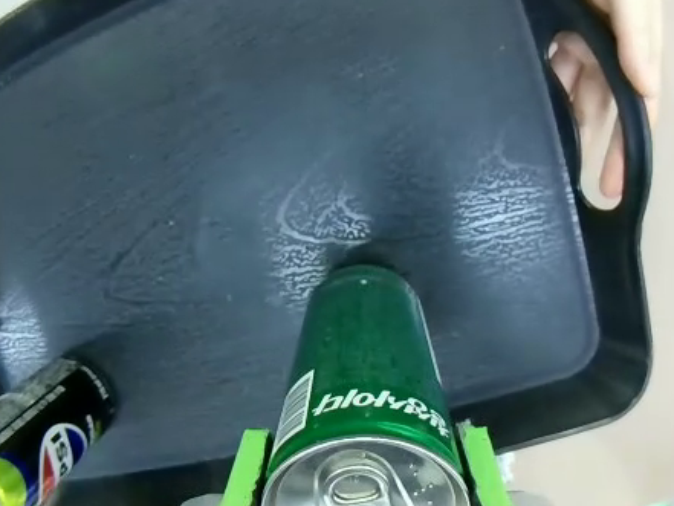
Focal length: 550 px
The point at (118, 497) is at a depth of 12 in.
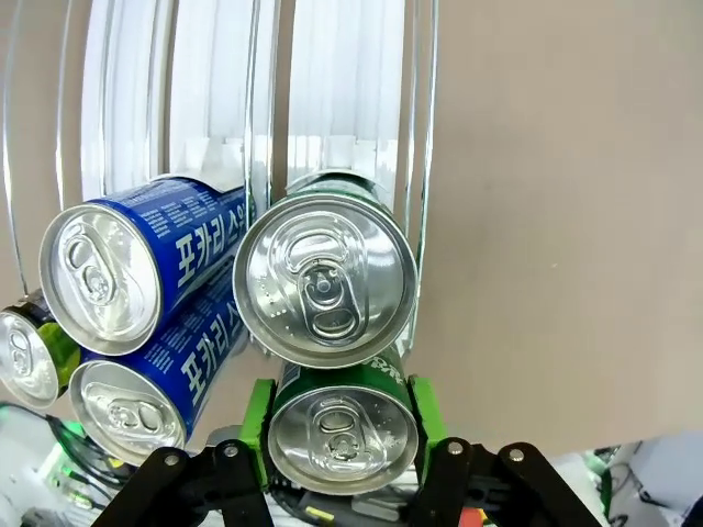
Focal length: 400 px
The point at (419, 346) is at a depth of 11 in.
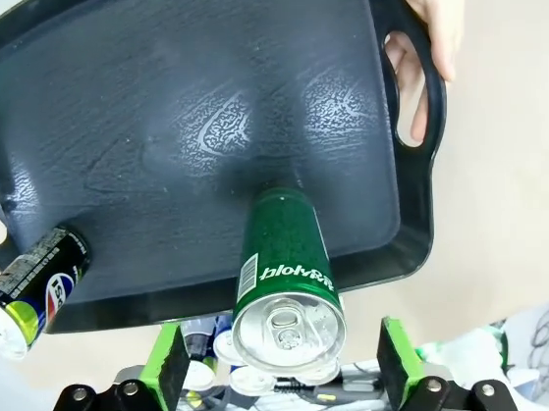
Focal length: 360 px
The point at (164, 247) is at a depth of 12 in.
